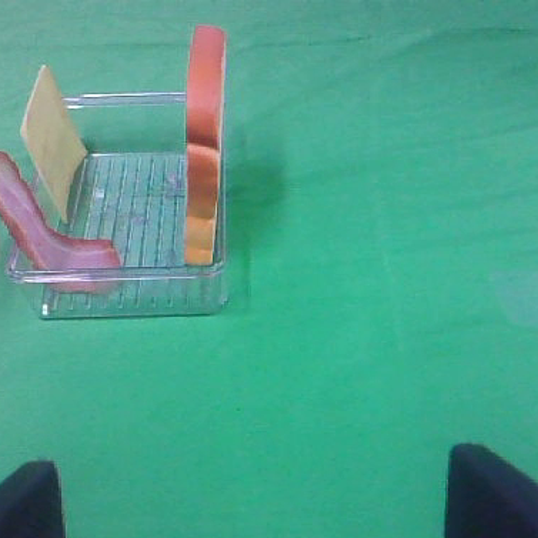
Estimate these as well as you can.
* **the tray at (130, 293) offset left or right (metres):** left by 0.07
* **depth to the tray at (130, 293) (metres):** 0.46
